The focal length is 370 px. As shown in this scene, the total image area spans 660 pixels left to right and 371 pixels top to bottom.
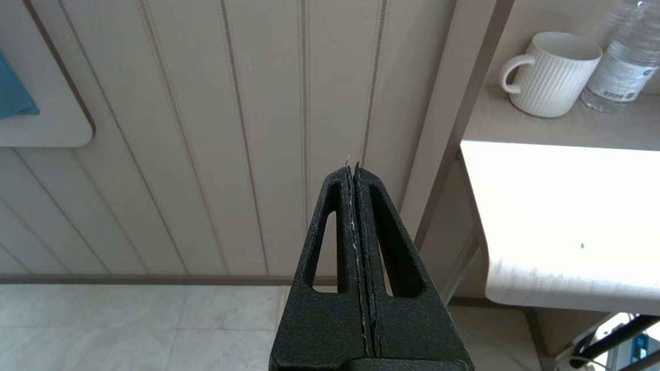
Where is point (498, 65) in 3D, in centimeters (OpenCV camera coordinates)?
(27.8, -19.8, 62.4)

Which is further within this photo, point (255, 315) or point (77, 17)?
point (255, 315)

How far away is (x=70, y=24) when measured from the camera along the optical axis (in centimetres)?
59.0

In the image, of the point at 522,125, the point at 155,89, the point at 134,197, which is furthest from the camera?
the point at 134,197

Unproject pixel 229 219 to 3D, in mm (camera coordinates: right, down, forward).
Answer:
(-264, 90, 961)

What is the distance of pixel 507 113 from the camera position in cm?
59.0

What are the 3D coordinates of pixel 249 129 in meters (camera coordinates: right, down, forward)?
(-0.165, -0.114, 0.752)

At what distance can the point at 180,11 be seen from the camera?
1.907 feet

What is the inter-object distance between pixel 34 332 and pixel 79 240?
34.2 centimetres

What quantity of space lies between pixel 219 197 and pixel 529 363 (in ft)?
3.19

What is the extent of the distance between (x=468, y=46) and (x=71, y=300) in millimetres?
1300

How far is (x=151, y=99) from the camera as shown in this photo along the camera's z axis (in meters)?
0.70

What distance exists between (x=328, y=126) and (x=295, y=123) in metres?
0.07

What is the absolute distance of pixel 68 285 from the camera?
3.809 feet

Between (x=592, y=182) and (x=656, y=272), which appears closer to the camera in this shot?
(x=656, y=272)

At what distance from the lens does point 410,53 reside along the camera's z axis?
64.5cm

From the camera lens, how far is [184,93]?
688 millimetres

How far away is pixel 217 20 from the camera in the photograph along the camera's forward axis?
59.4 cm

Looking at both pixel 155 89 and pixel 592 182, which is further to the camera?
pixel 155 89

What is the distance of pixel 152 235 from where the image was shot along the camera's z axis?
1001 mm

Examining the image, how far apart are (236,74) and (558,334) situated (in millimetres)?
1086

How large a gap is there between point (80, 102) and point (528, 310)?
4.262ft

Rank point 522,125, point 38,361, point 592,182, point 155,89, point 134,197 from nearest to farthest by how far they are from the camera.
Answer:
point 592,182 → point 522,125 → point 155,89 → point 134,197 → point 38,361
